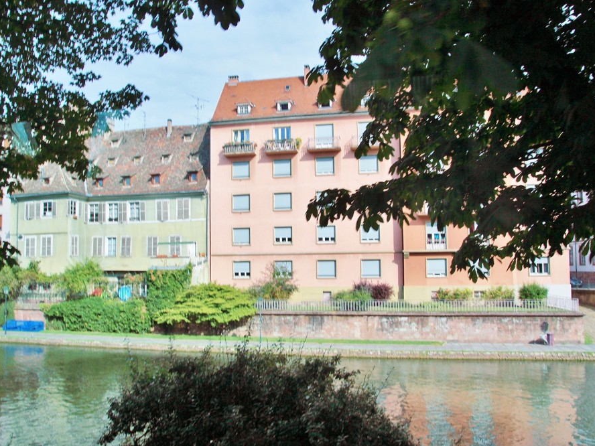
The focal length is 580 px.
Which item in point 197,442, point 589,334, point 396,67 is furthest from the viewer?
point 589,334

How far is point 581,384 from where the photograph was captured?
1896 cm

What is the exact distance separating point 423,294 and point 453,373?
1182 cm

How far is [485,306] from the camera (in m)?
27.6

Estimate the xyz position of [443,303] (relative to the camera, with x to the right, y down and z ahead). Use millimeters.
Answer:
(6912, 3800, 27766)

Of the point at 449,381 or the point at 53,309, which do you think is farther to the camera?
the point at 53,309

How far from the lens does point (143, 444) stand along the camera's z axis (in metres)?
6.39

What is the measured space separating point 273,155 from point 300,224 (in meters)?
4.43

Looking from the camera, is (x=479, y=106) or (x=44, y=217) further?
(x=44, y=217)

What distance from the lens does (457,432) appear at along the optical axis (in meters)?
12.1

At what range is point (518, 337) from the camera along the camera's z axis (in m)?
26.5

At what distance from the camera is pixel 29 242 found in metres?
37.8

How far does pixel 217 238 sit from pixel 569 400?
75.7 feet

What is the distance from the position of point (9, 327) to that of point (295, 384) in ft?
95.6

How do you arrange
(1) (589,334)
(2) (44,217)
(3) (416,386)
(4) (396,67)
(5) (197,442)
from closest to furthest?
(4) (396,67)
(5) (197,442)
(3) (416,386)
(1) (589,334)
(2) (44,217)

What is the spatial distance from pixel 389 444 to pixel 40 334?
27365 mm

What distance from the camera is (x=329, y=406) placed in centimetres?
628

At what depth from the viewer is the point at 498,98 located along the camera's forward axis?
2.38 m

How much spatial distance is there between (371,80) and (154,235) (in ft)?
117

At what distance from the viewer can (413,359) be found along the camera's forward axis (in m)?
23.5

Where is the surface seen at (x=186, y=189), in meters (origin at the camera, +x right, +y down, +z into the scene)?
(-6.97, -2.13, 36.43)

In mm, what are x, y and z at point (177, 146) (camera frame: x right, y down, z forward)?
(-8094, -5190, 39223)

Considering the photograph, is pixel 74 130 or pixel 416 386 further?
pixel 416 386
